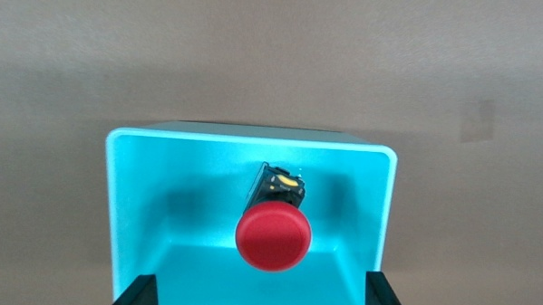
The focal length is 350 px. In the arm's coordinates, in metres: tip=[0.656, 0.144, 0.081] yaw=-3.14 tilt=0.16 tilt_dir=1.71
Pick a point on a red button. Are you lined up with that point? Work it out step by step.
Red button: pixel (274, 237)
Going straight down, the gripper lands at: (264, 263)
Error right in the picture ≈ 0.005 m
Error up in the picture ≈ 0.015 m
Picture right, in the arm's axes = (cos(yaw), sin(yaw)) = (cos(-3.14), sin(-3.14)) = (-1.000, -0.002)
Picture up, in the arm's axes = (-sin(yaw), cos(yaw)) = (0.002, -1.000)
Move = error right · picture right + error up · picture up = 0.005 · (-1.000, -0.002) + 0.015 · (0.002, -1.000) = (-0.005, -0.015) m
Target = tip + move = (0.656, 0.144) + (-0.005, -0.015) = (0.651, 0.129) m
Length of the move = √((-0.005)² + (-0.015)²) = 0.016 m
Lined up (within 0.02 m)? 0.016 < 0.02, so yes
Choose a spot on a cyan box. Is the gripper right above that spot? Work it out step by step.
Cyan box: pixel (138, 200)
Going straight down, the gripper lands at: (264, 263)
Error right in the picture ≈ -0.074 m
Error up in the picture ≈ 0.023 m
Picture right, in the arm's axes = (cos(yaw), sin(yaw)) = (cos(-3.14), sin(-3.14)) = (-1.000, -0.002)
Picture up, in the arm's axes = (-sin(yaw), cos(yaw)) = (0.002, -1.000)
Move = error right · picture right + error up · picture up = -0.074 · (-1.000, -0.002) + 0.023 · (0.002, -1.000) = (0.074, -0.023) m
Target = tip + move = (0.656, 0.144) + (0.074, -0.023) = (0.730, 0.121) m
Length of the move = √(0.074² + (-0.023)²) = 0.077 m
Lined up (within 0.02 m)? 0.077 ≥ 0.02, so no
